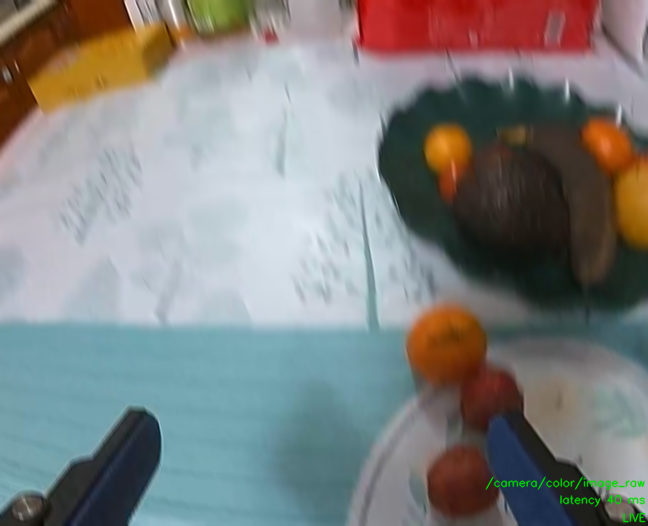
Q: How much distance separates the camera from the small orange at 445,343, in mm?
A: around 193 mm
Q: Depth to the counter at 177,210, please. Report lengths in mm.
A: around 318 mm
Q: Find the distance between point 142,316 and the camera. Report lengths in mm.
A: around 261 mm
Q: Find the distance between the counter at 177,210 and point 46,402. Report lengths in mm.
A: around 167 mm
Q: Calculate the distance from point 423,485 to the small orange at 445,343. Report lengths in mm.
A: around 67 mm
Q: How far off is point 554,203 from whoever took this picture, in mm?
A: around 220 mm
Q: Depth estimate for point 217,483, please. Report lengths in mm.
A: around 193 mm
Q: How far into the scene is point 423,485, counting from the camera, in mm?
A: around 183 mm
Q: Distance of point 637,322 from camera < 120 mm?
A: no
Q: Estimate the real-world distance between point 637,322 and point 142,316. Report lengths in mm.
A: around 307 mm
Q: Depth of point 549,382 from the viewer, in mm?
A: around 205 mm
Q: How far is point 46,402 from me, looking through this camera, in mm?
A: around 228 mm
